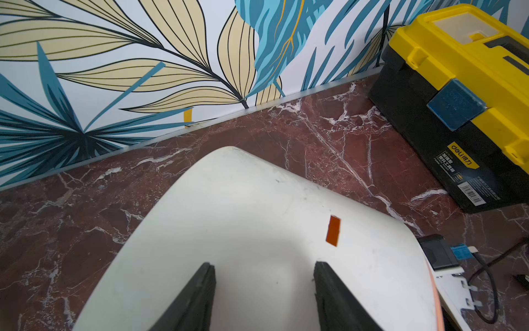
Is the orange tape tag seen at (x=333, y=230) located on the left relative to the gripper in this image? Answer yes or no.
no
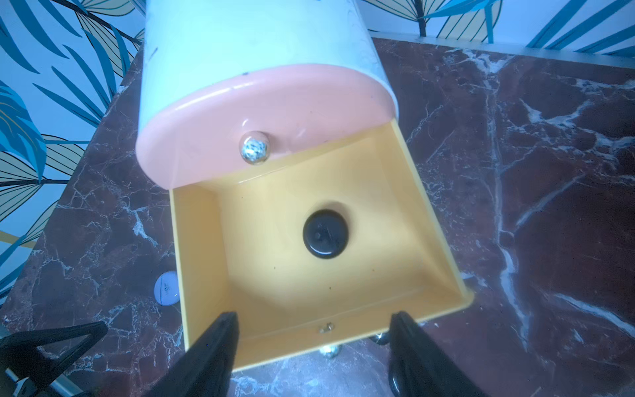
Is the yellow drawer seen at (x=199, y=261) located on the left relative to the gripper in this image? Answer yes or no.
yes
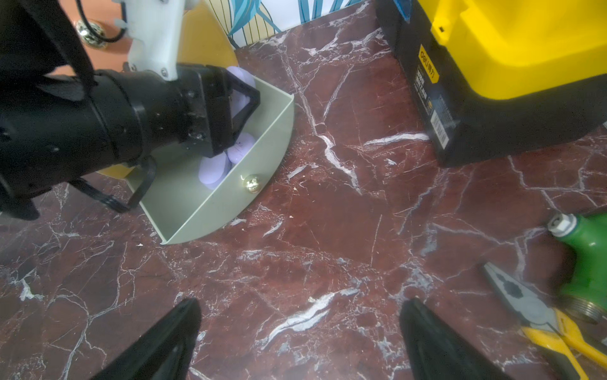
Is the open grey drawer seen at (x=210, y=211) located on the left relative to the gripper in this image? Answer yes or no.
yes
